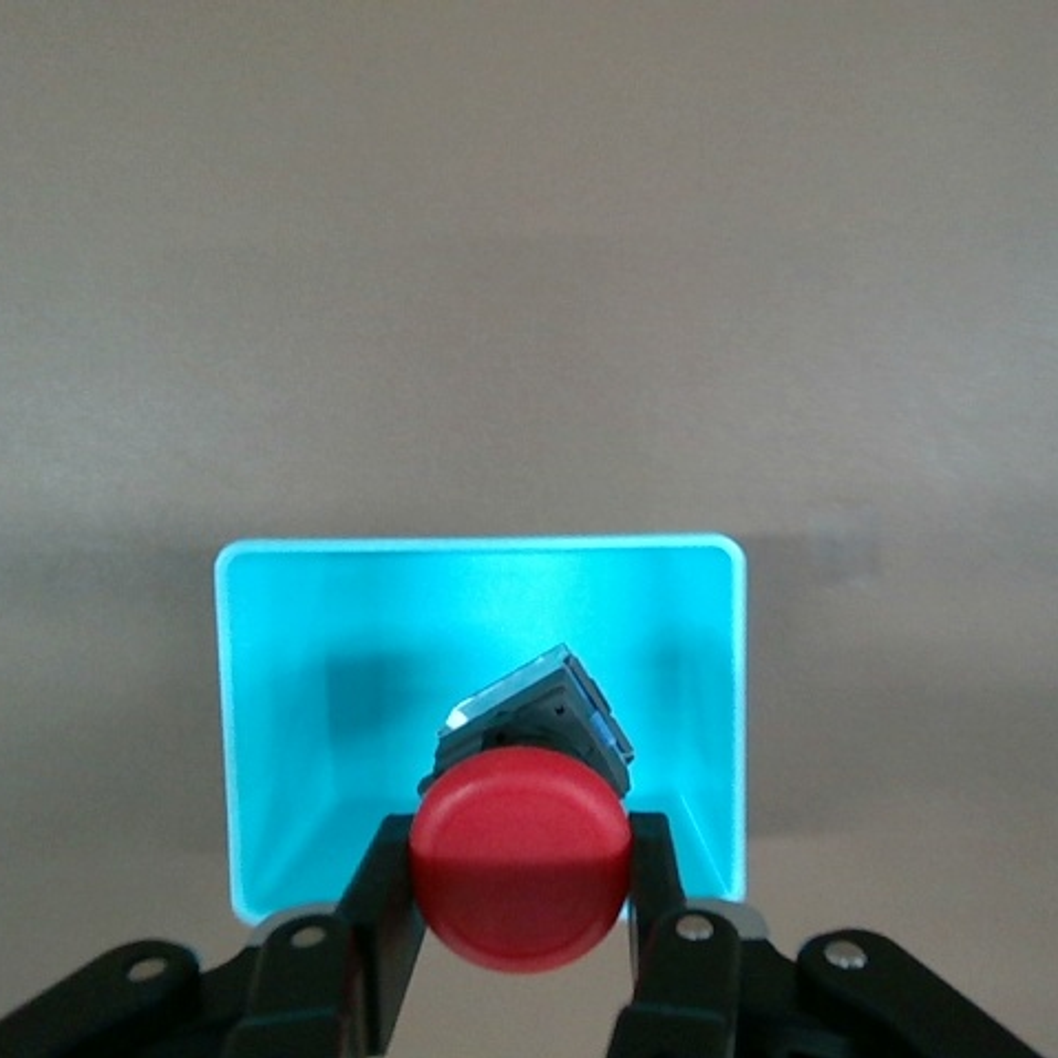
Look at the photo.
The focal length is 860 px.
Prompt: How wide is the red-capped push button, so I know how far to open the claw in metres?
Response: ~0.04 metres

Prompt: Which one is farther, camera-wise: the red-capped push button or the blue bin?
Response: the blue bin

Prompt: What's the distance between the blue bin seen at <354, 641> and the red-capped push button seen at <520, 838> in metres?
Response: ~0.18 metres

